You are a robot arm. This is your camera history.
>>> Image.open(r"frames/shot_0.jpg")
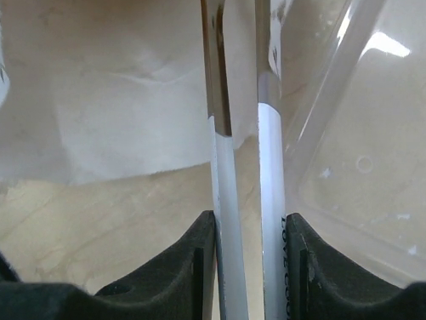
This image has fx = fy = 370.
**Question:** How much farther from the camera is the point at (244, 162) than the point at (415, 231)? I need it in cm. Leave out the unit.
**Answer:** 3.7

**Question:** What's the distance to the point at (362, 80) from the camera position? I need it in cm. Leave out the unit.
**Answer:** 22.6

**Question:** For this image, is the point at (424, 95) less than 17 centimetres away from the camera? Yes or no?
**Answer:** No.

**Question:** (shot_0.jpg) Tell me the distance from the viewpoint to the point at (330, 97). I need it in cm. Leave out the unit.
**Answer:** 23.2

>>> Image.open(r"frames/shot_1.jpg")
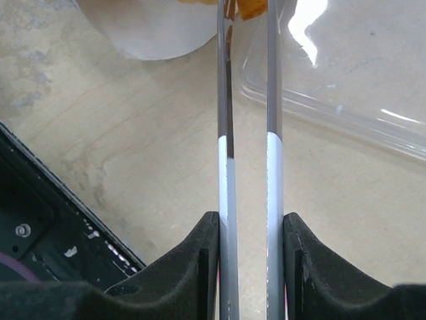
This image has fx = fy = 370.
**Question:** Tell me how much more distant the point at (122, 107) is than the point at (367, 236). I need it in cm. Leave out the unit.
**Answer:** 6.2

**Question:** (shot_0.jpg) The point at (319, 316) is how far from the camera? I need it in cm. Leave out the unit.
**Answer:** 7.9

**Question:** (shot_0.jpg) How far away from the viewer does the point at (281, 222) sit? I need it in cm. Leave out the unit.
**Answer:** 13.7

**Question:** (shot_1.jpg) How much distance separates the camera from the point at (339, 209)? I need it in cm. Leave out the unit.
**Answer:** 31.7

